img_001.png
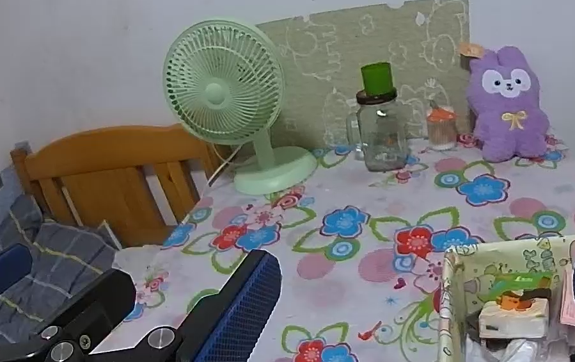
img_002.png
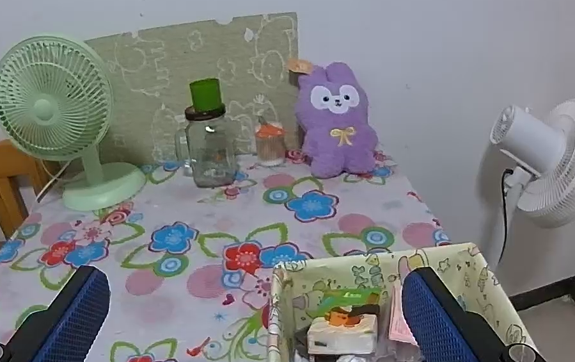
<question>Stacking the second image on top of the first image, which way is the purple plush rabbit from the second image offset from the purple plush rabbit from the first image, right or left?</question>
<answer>left</answer>
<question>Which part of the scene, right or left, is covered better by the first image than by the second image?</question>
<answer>left</answer>
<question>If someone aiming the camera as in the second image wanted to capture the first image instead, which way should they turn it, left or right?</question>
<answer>left</answer>
